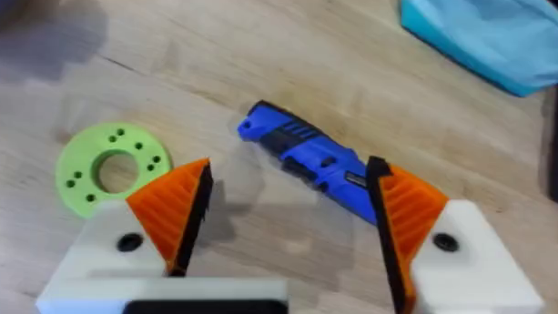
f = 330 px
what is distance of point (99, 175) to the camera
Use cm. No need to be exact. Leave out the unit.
29
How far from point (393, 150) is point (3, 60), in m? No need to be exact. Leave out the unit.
0.39
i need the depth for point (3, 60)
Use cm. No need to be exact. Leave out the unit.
29
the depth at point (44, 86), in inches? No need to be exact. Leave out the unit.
12
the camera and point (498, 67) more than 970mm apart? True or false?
False.
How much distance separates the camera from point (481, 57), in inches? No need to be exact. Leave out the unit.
16
